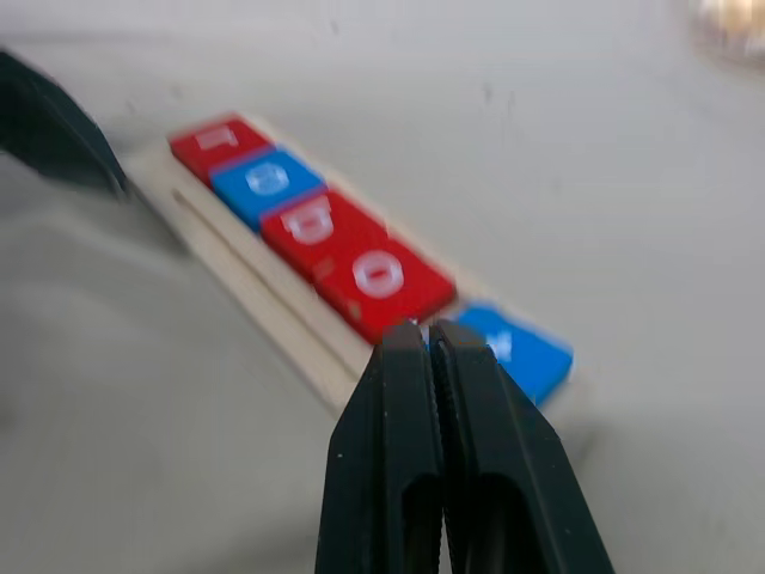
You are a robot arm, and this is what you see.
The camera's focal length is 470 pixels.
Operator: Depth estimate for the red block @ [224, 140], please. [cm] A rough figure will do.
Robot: About 19 cm
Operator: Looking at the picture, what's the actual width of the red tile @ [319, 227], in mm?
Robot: About 31 mm
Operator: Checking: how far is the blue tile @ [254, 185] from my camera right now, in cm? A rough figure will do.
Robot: About 17 cm
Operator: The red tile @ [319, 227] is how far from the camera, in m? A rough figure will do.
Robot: About 0.15 m
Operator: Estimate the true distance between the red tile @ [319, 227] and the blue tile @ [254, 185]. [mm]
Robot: About 34 mm
